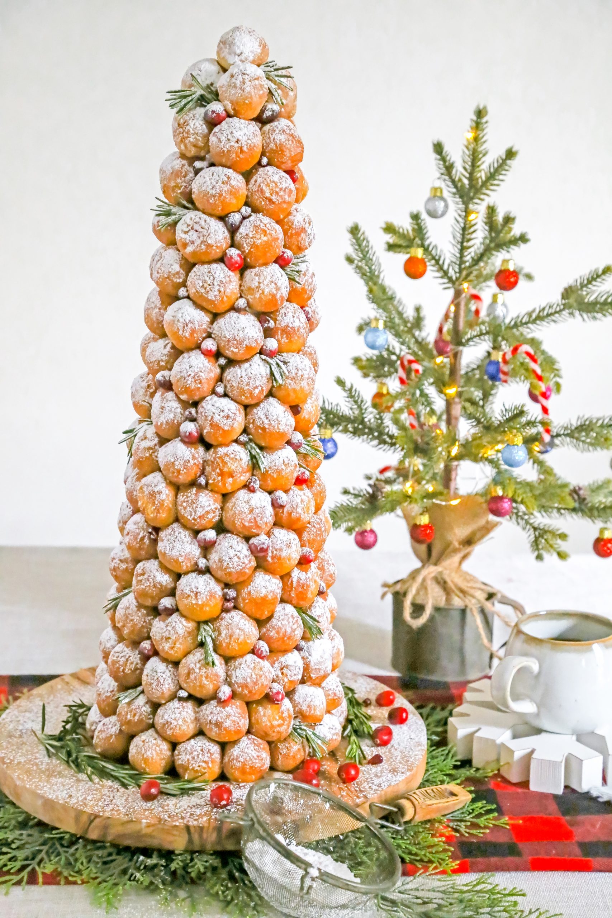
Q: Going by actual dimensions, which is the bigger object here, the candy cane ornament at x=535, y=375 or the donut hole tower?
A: The donut hole tower is the bigger object.
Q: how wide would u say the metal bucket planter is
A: Around 3.6 in across.
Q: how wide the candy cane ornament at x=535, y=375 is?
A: Roughly 1.5 in.
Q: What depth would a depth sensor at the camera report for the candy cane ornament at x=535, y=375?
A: About 50.7 in.
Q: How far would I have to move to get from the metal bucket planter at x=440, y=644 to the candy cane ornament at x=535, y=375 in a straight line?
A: Just about 10.5 in.
